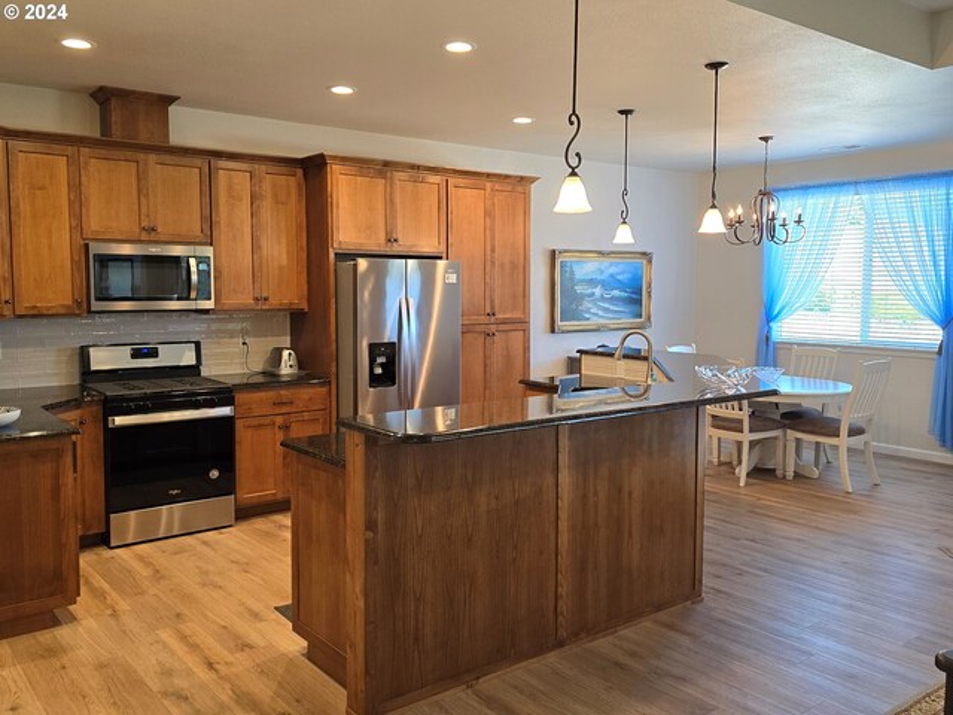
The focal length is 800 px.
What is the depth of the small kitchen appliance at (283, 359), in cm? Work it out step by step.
Endpoints: (264, 366), (299, 366)
Actual size ≈ 24.2 cm
Apparent size = 299 − 264 = 35 px
Depth = focal length × actual size ÷ apparent size = 800 × 24.2 ÷ 35 = 553.1 cm
